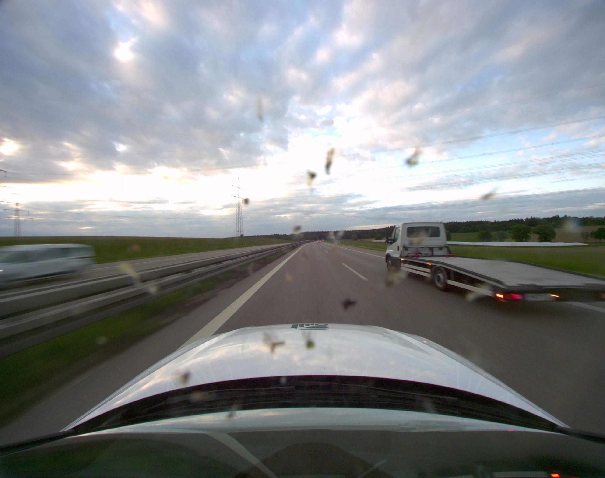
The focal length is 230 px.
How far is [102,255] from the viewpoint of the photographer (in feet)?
43.0

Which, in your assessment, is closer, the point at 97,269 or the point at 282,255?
the point at 97,269

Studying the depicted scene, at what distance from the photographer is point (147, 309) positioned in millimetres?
4720

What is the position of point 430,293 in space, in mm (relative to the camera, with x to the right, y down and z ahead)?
(3395, 1501, 6198)

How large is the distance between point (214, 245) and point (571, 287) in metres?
54.6

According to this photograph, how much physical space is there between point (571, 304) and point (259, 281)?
752 centimetres

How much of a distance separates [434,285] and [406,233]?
2322 mm

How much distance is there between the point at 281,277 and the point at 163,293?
4793 millimetres

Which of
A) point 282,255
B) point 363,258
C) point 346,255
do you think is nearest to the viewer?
point 363,258

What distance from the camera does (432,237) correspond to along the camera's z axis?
26.7ft

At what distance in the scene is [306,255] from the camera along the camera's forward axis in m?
21.1

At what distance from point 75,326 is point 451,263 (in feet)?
25.7

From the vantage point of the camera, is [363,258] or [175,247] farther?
[175,247]

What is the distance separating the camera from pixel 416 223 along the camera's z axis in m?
8.20

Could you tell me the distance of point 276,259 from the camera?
1777 cm

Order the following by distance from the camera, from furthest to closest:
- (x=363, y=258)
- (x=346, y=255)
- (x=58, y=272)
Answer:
(x=346, y=255), (x=363, y=258), (x=58, y=272)

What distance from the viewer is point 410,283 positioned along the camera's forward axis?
24.6 feet

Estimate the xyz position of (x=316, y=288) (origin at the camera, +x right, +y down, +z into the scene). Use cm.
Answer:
(29, 155, 695)

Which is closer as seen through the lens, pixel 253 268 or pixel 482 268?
pixel 482 268

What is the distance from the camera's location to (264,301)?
5.63 metres

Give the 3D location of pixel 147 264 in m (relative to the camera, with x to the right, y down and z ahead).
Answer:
(-12.94, 2.16, 18.40)

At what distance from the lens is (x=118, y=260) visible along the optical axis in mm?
14226

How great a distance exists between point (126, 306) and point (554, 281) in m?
7.43
